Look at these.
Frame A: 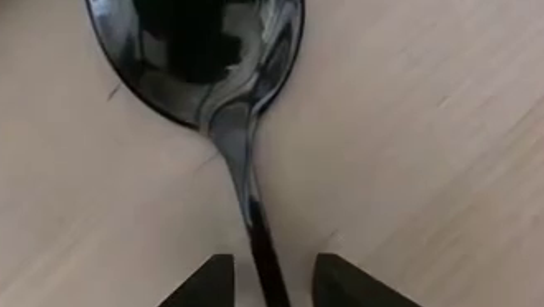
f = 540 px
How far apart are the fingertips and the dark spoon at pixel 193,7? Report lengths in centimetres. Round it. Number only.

6

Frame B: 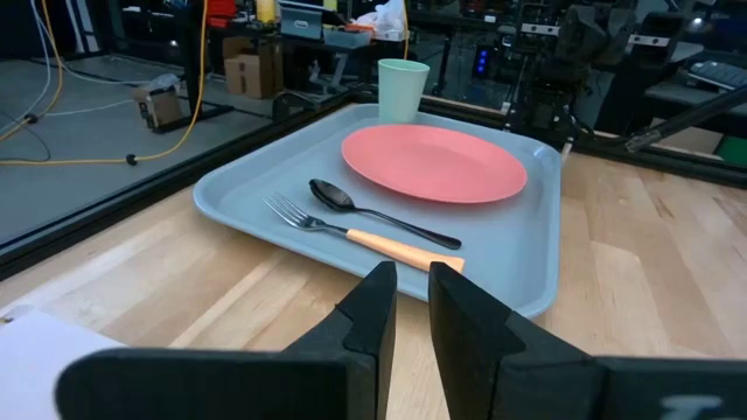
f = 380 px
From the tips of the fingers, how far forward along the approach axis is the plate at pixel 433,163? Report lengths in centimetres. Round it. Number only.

43

